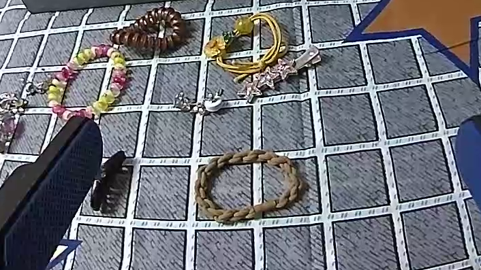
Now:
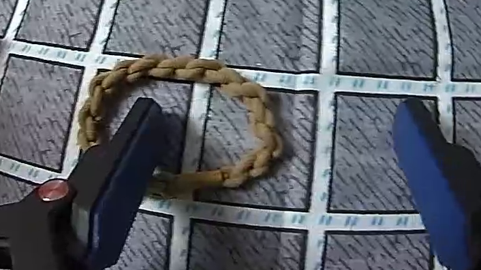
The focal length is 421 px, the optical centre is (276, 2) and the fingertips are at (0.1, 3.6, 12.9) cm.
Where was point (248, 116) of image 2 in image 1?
[283, 173]
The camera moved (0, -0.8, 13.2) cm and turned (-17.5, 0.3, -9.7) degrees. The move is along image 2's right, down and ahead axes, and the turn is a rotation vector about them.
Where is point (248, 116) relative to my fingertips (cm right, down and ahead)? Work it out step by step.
In image 1: (283, 173)
Lens distortion: too large to triangulate
Depth ≈ 12.4 cm
Right of the camera ≈ -0.9 cm
Down from the camera ≈ 3.5 cm
From the fingertips = (right, down, depth) - fingertips = (-0.9, 3.5, 12.4) - (0.1, 3.6, 12.9) = (-1.0, -0.1, -0.5) cm
Is that point where the fingertips would close? yes
